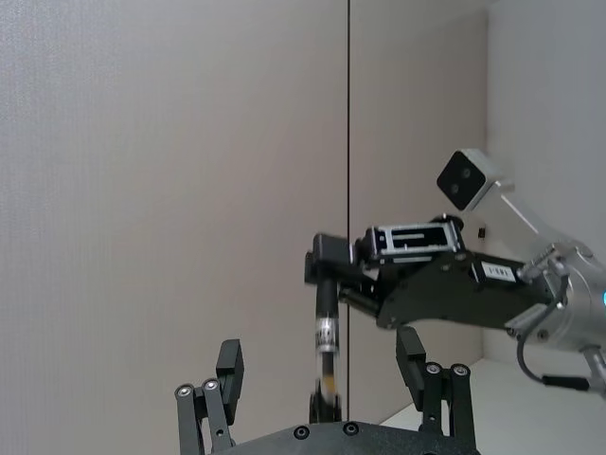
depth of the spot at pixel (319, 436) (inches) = 5
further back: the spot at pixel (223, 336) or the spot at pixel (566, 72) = spot at pixel (566, 72)
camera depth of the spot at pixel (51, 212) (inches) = 10
